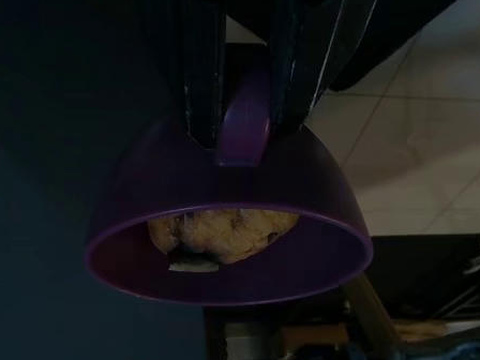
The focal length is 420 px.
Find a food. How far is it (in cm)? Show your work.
Location: (199, 240)
Edge pixels: (158, 249), (292, 226)
Span in the image = √((292 - 158)² + (249 - 226)²) = 136 px
Real span ≈ 5.3 cm
Depth = focal length · real span / span in the image = 420 · 5.3 / 136 = 16.4 cm
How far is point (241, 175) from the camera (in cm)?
9.4
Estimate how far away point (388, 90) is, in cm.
116.8
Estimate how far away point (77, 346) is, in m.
0.32
